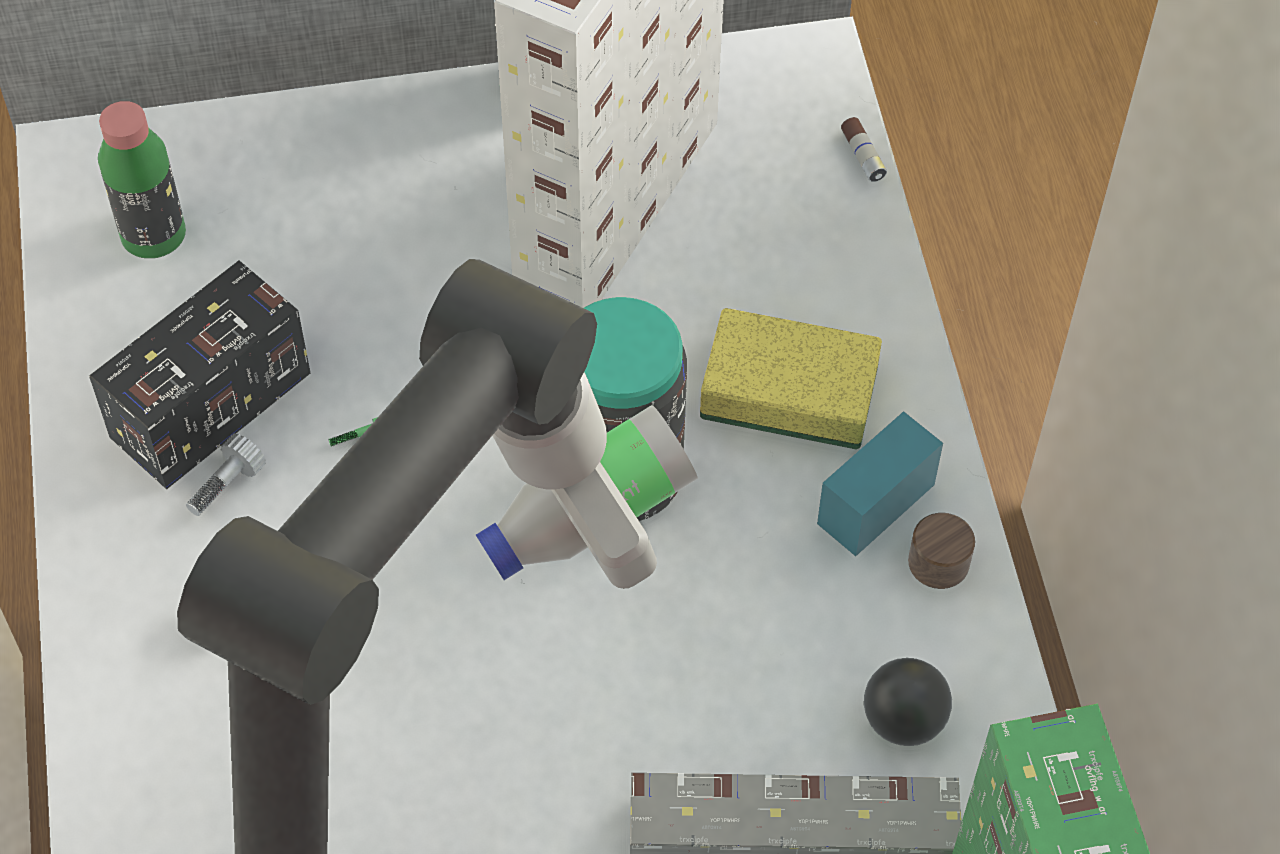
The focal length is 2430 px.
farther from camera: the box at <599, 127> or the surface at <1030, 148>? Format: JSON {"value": "surface at <1030, 148>"}
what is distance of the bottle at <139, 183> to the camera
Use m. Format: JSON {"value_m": 1.61}
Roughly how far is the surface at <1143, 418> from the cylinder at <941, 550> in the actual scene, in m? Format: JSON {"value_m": 0.59}
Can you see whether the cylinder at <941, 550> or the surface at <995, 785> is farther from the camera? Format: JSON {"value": "cylinder at <941, 550>"}
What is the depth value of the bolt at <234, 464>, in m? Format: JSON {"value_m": 1.56}
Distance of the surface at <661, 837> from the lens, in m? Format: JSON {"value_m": 1.41}
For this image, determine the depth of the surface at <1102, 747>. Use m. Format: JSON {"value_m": 1.23}
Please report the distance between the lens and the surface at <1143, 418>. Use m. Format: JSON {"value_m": 2.05}
